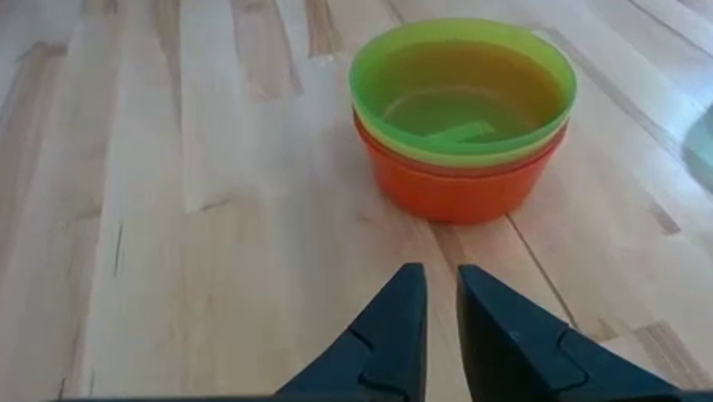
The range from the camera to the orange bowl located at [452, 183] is 250mm.
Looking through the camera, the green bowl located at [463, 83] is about 298mm away.
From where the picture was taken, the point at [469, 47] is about 285mm away.
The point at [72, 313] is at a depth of 264mm.
